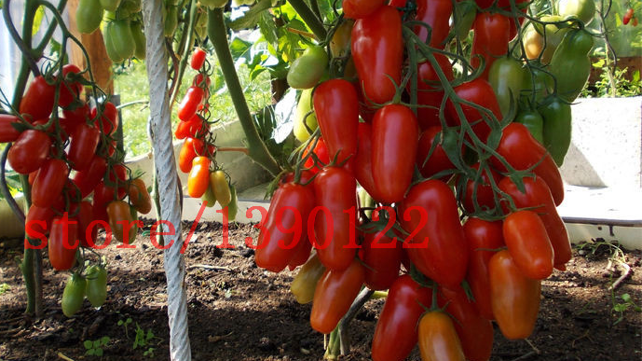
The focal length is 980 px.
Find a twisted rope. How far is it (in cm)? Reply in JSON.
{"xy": [170, 201], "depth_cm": 77.1}
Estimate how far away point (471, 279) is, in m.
0.736
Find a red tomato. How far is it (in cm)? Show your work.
Location: (435, 232)
Opposite edges: (422, 182), (450, 285)
Size in pixels = √((450 - 422)² + (285 - 182)²) = 107 px
Physical size ≈ 7.8 cm
Distance from the camera = focal length × physical size / size in pixels = 980 × 7.8 / 107 = 71.4 cm
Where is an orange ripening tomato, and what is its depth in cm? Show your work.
Location: (512, 297)
Opposite edges: (501, 251), (523, 338)
Size in pixels = √((523 - 501)² + (338 - 251)²) = 90 px
Physical size ≈ 6.4 cm
Distance from the camera = focal length × physical size / size in pixels = 980 × 6.4 / 90 = 69.7 cm
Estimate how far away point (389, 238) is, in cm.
74.8
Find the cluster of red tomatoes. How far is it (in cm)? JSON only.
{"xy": [423, 173], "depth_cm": 76.8}
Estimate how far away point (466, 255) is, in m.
0.723
